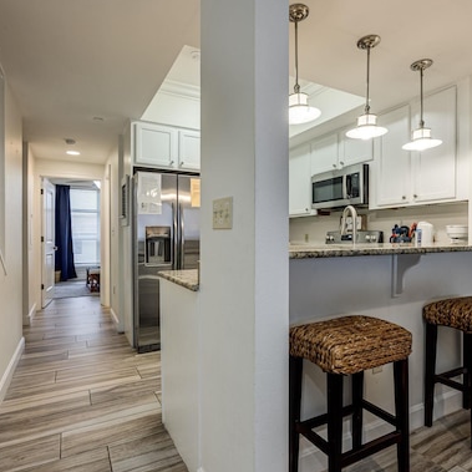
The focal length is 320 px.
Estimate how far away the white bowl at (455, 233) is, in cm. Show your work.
Endpoints: (446, 233), (468, 233)
Physical size ~ 16.2 cm
Apparent size = 468 - 446 = 22 px
Distance = focal length * physical size / apparent size = 320 * 16.2 / 22 = 235.6 cm
